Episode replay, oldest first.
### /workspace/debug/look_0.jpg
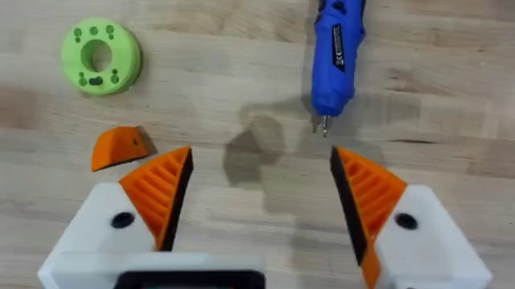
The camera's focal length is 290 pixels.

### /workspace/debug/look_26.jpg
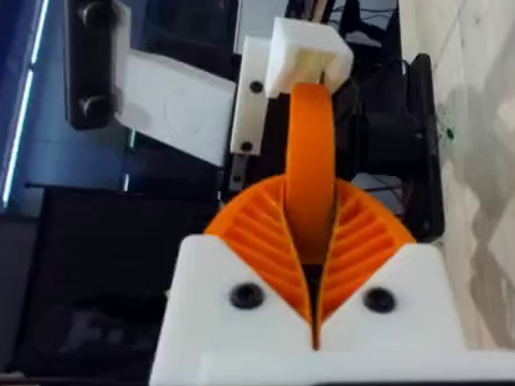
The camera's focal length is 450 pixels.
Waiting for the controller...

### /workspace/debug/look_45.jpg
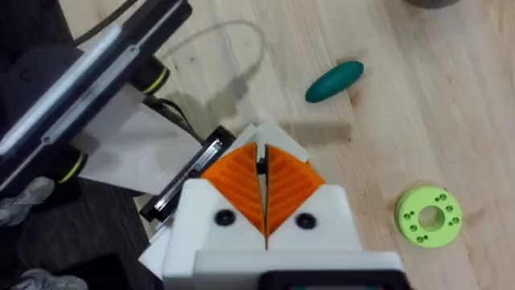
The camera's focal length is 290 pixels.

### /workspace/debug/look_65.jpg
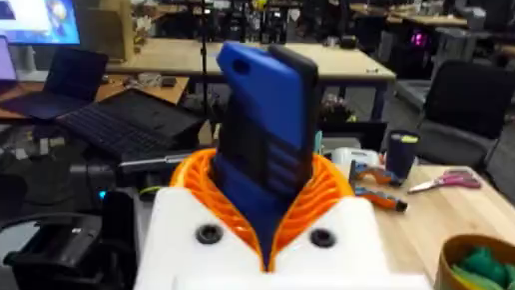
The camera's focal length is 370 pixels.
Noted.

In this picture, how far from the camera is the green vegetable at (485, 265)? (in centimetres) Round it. about 51 cm
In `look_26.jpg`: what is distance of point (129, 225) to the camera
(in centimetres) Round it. about 177 cm
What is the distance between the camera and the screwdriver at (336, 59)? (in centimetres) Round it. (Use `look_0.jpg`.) about 31 cm
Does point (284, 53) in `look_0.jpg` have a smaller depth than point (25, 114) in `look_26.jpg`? yes
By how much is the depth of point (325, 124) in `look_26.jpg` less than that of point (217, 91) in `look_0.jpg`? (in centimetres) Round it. 17 cm
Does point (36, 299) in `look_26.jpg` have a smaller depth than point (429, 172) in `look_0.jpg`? no
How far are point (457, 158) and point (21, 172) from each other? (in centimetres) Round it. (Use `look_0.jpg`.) about 55 cm
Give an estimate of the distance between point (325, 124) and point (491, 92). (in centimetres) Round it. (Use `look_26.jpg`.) about 22 cm
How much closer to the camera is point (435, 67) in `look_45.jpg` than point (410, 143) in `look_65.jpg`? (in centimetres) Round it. 41 cm
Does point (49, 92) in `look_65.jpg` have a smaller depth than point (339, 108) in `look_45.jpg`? no
